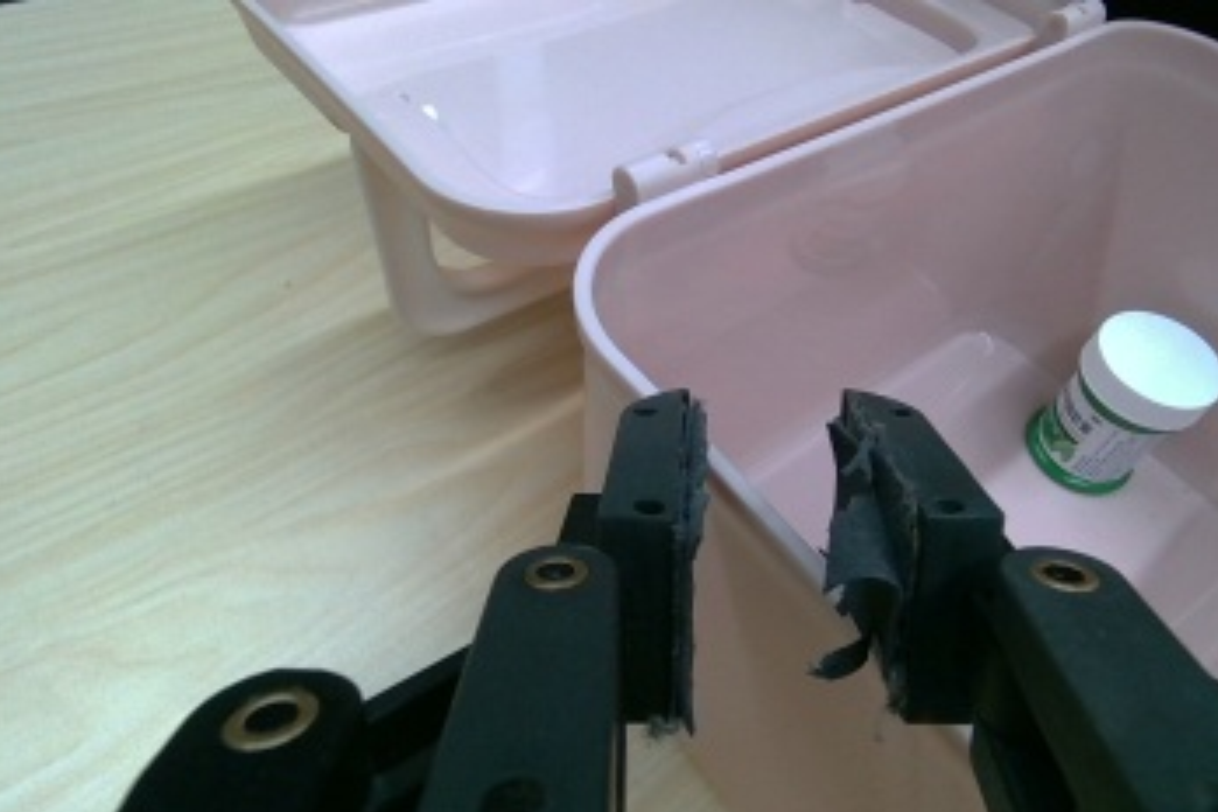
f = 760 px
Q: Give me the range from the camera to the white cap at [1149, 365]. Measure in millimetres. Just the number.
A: 237
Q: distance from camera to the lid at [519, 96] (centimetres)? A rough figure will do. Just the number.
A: 23
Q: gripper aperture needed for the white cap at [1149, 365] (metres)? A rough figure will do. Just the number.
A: 0.04
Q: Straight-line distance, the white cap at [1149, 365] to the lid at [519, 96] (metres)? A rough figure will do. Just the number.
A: 0.21
